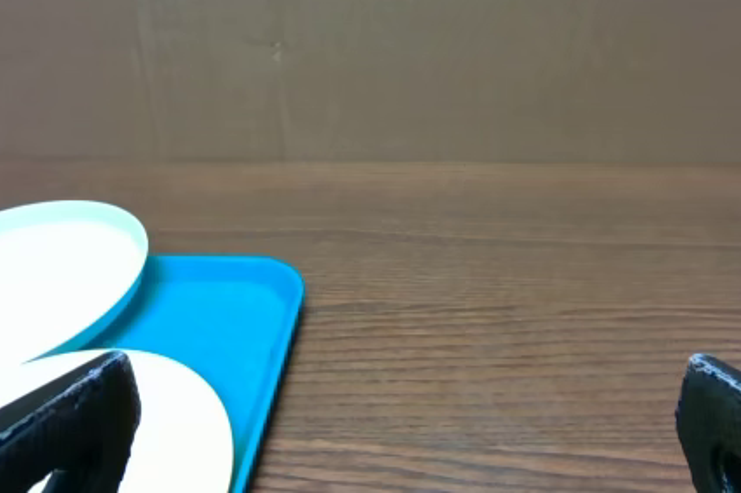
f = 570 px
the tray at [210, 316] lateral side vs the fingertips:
left
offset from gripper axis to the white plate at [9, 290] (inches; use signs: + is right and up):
-11.3, -6.8
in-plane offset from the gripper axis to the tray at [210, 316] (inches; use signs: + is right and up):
-5.4, -7.0
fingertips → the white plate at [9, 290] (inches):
16.7
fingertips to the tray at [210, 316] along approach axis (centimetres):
24.3
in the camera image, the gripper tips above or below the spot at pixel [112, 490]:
above
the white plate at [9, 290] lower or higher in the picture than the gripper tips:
higher
